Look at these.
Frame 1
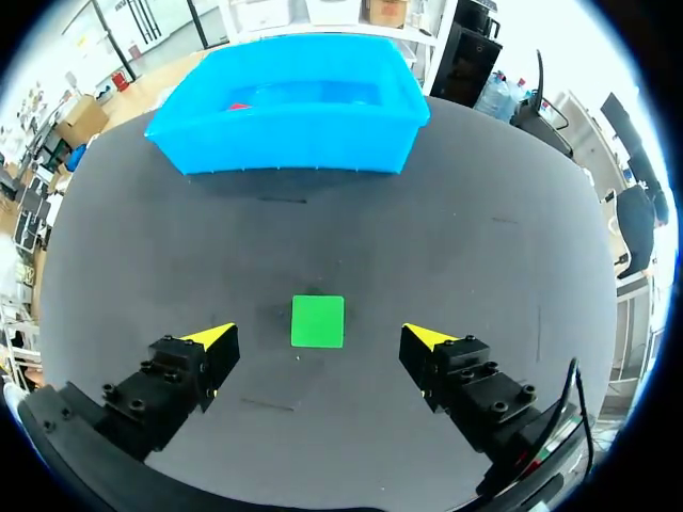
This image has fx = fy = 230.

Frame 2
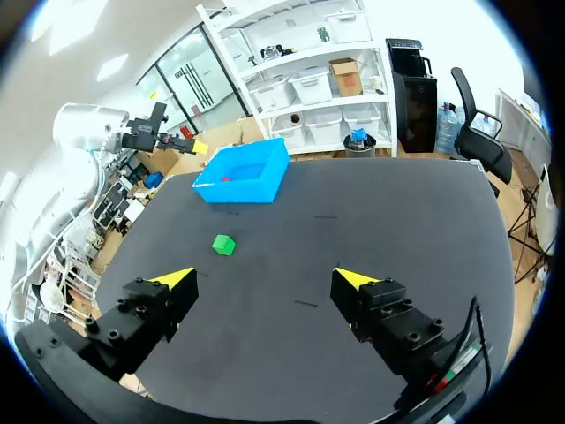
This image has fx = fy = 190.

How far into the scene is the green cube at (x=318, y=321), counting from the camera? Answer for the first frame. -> around 119 millimeters
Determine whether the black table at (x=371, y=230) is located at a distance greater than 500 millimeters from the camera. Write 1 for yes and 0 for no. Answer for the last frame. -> 0
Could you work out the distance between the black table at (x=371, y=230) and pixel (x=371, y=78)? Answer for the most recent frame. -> around 1372 millimeters
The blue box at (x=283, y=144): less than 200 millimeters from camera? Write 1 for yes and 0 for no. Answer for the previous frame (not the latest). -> 1
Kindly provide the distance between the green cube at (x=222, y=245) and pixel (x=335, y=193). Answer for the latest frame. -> around 248 millimeters
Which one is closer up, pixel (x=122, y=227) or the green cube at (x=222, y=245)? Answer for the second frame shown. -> the green cube at (x=222, y=245)
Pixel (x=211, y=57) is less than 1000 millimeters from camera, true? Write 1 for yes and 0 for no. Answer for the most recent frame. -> 0
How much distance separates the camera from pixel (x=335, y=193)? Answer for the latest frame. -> around 368 millimeters
